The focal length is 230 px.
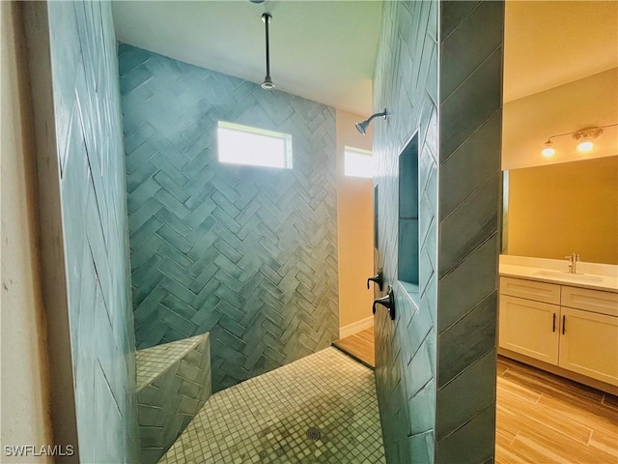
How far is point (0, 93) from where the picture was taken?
0.30m

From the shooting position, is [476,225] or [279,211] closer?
[476,225]

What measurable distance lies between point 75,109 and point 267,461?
2.04 m

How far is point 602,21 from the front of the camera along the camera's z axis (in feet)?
5.11

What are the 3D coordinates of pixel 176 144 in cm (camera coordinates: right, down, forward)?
(-112, -73, 195)

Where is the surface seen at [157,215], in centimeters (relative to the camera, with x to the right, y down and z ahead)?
(-123, -14, 189)

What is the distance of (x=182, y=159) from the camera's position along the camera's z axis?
1.98 meters

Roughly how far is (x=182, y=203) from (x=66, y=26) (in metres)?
1.58

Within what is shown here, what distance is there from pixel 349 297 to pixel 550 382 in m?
2.02

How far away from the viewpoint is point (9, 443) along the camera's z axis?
0.93 ft

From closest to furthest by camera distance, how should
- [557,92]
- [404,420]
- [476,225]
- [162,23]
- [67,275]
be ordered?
1. [67,275]
2. [476,225]
3. [404,420]
4. [162,23]
5. [557,92]

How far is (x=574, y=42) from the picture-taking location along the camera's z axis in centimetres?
176

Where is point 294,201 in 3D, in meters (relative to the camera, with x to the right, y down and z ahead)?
(-0.17, -0.34, 2.63)

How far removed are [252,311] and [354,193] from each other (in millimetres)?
1999

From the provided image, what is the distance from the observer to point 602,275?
7.23 ft

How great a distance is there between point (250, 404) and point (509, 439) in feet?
6.29

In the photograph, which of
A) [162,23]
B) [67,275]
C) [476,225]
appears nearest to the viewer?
[67,275]

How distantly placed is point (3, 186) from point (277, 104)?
8.33ft

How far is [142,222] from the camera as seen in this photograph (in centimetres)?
184

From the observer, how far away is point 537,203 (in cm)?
260

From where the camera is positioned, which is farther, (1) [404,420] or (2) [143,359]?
(2) [143,359]

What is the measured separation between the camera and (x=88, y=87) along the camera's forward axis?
2.48 feet
